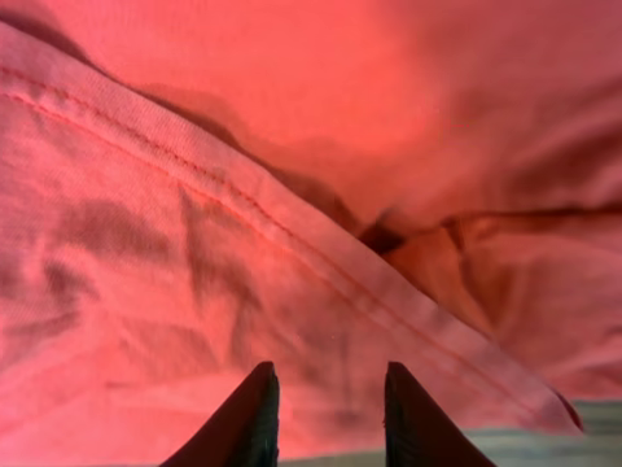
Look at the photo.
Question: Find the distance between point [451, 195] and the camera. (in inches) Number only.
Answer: 5.1

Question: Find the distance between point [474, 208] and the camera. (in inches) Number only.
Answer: 5.2

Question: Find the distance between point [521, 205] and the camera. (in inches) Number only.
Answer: 5.1

